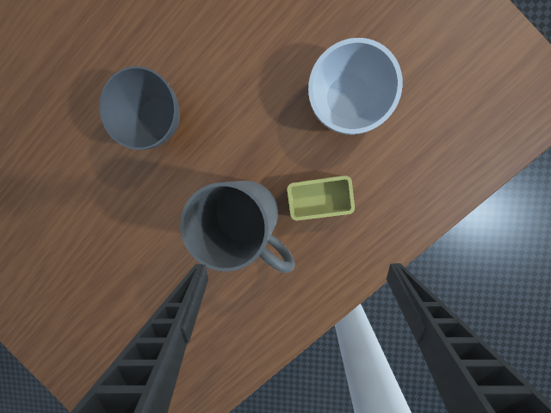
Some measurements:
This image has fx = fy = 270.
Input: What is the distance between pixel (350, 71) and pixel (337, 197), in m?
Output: Approximately 0.134 m.
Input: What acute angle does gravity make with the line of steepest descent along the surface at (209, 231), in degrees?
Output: Approximately 0°.
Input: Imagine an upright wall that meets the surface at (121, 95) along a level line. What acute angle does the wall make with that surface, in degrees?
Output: Approximately 22°.
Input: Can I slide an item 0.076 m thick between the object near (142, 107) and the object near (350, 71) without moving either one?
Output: Yep.
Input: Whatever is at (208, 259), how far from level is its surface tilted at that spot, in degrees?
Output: Approximately 89°.
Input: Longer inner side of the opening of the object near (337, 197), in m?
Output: Approximately 0.061 m.
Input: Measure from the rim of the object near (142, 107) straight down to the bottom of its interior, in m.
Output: Approximately 0.040 m.
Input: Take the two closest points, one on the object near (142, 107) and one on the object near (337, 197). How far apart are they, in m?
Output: Approximately 0.131 m.
